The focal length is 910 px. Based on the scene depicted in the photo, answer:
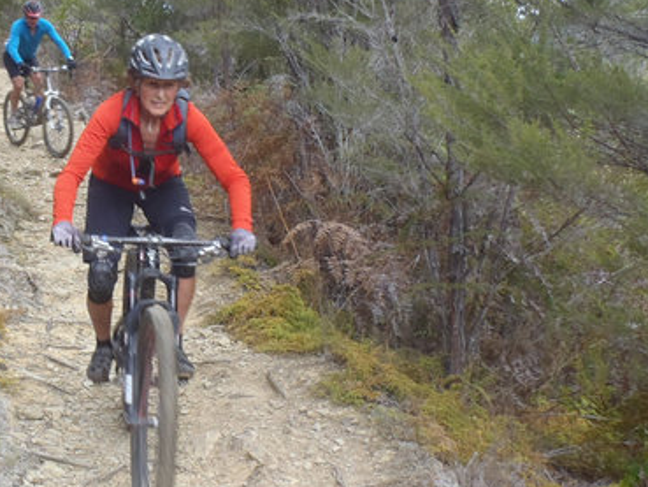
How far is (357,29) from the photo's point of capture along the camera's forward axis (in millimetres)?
7190

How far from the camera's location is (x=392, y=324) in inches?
279

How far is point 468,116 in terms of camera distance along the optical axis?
520 cm

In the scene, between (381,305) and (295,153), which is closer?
(381,305)

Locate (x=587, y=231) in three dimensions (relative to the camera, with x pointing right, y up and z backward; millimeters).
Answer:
(1584, 89, -5906)

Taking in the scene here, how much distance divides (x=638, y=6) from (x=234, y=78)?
30.3 ft

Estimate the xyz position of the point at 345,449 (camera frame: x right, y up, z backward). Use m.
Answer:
(0.10, -1.18, -5.42)

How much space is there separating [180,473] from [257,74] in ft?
31.0

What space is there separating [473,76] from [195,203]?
608 cm

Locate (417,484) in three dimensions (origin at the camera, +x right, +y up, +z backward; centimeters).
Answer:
(46, -124, -497)

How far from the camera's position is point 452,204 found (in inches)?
252

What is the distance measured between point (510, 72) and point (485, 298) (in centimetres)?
193

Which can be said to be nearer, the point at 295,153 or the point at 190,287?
the point at 190,287

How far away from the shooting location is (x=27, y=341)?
269 inches

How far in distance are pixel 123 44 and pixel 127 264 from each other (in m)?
14.5

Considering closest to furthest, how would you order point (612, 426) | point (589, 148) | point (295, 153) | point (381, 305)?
1. point (589, 148)
2. point (612, 426)
3. point (381, 305)
4. point (295, 153)

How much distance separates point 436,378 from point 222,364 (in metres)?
1.50

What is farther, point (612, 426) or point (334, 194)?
point (334, 194)

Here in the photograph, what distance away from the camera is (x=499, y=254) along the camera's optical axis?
6.40 metres

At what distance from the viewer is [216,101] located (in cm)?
1216

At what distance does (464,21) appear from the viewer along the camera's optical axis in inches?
244

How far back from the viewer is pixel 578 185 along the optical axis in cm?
475

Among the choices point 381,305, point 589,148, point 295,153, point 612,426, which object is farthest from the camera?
point 295,153
